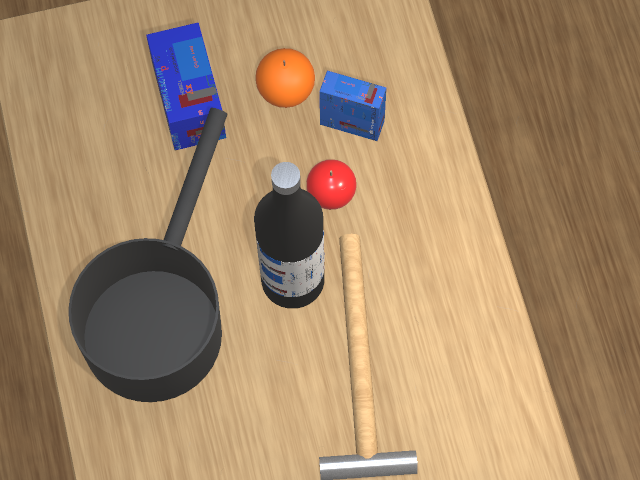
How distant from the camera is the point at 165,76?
6.692 ft

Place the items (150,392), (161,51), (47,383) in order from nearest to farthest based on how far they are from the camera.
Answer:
(150,392) → (161,51) → (47,383)

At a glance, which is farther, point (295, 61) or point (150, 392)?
point (295, 61)

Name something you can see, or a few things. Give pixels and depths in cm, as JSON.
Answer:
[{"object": "hammer", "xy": [361, 384], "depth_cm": 194.6}, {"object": "pot", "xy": [152, 302], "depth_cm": 201.0}]

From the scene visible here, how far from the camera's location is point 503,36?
3083 millimetres

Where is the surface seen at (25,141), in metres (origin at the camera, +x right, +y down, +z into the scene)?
(-0.364, -0.122, 2.095)

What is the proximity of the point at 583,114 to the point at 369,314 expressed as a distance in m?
1.140

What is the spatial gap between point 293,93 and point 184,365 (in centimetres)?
38.2

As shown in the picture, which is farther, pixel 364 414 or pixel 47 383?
pixel 47 383

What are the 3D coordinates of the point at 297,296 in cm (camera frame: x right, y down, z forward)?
(-2.6, 6.6, 197.2)

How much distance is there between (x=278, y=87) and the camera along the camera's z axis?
2.055 meters

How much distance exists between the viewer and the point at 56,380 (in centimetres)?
197.9

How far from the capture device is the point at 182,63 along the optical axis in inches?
80.56

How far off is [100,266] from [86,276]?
24 millimetres

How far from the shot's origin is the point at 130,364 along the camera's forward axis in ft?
6.499

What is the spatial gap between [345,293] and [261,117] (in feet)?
0.862

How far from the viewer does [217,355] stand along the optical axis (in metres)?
1.983

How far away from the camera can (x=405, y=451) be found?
1.922 m
